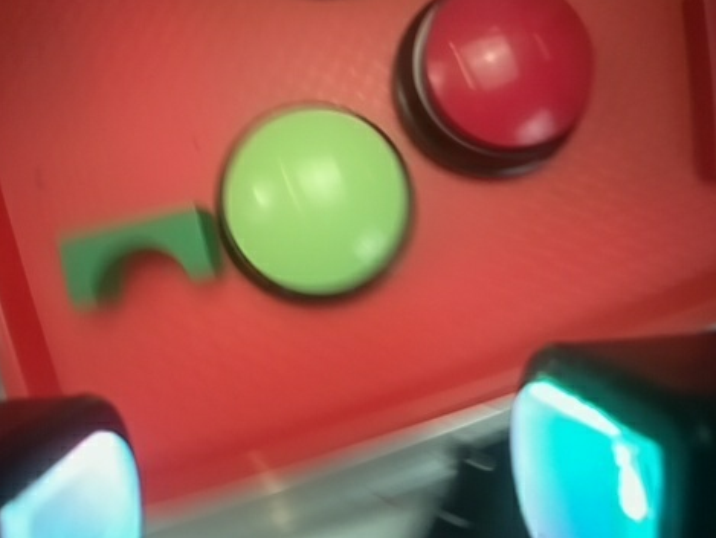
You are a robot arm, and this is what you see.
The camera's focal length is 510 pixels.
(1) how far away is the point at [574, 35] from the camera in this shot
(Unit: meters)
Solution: about 0.207 m
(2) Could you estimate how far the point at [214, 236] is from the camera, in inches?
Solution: about 8.3 in
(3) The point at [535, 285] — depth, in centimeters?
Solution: about 23.6 cm
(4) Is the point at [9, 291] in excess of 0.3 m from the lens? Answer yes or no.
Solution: no
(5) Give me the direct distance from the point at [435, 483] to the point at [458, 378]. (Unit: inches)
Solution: about 1.9 in
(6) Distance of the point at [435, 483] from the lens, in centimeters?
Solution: about 23.2 cm
